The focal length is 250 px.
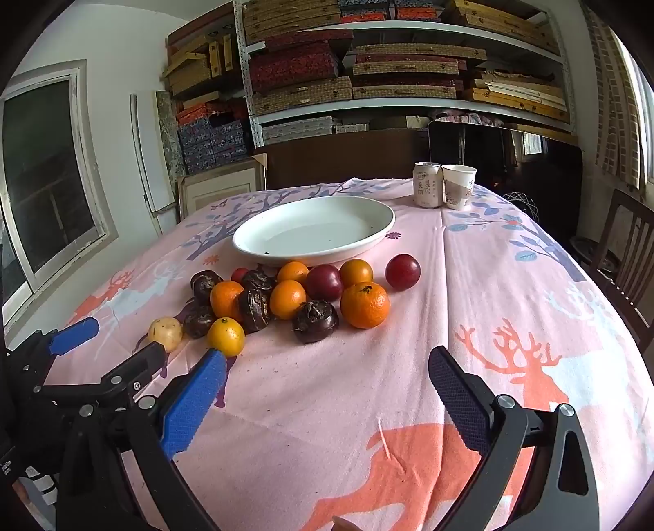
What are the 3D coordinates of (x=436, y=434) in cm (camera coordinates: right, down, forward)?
(7.0, 10.1, 12.9)

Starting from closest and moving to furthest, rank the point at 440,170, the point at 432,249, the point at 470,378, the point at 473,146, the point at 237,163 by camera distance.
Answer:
the point at 470,378, the point at 432,249, the point at 440,170, the point at 473,146, the point at 237,163

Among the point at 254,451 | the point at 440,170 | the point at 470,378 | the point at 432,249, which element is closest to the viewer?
the point at 470,378

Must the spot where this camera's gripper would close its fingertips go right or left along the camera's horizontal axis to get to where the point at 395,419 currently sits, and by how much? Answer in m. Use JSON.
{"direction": "right", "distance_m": 0.043}

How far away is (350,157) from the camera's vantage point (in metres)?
1.178

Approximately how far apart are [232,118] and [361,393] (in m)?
1.794

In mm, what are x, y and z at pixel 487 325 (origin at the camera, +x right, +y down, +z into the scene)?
(148, 44, 199)

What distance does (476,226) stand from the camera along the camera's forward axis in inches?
14.44

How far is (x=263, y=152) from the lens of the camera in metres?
1.248

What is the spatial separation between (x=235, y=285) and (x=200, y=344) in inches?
2.97

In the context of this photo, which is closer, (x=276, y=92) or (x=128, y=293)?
(x=128, y=293)

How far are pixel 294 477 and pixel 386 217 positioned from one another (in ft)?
1.182

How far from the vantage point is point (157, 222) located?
1302mm

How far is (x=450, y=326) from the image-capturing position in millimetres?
209

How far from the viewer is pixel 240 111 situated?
128.2cm

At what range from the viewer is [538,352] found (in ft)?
0.519

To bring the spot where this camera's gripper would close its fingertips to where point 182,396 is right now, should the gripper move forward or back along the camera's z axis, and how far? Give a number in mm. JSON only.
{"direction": "back", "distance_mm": 60}

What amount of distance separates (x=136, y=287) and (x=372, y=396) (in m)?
0.422

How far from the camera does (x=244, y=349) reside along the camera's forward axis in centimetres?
22.6

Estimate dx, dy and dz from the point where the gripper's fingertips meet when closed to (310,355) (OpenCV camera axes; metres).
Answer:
(-0.017, 0.030, 0.083)

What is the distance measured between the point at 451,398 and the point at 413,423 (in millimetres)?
76

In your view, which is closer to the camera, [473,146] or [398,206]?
[398,206]

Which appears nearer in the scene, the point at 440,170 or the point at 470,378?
the point at 470,378

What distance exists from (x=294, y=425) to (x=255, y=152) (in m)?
1.431

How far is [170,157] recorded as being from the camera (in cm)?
129.6

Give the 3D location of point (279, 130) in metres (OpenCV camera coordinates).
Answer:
(-0.275, -0.828, 1.210)

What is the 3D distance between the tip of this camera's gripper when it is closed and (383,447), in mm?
77
